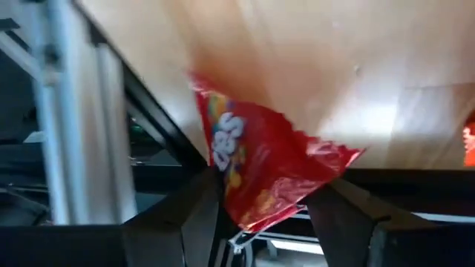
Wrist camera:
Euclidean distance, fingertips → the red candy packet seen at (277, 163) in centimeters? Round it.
Approximately 2 centimeters
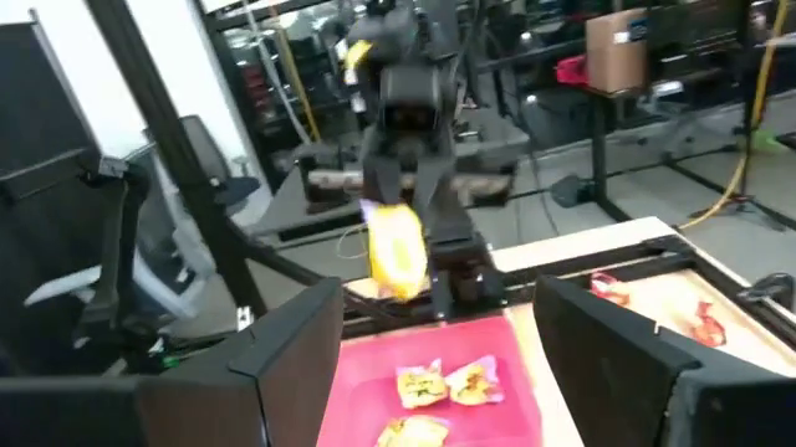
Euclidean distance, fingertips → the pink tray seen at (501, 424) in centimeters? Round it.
Approximately 45 centimeters
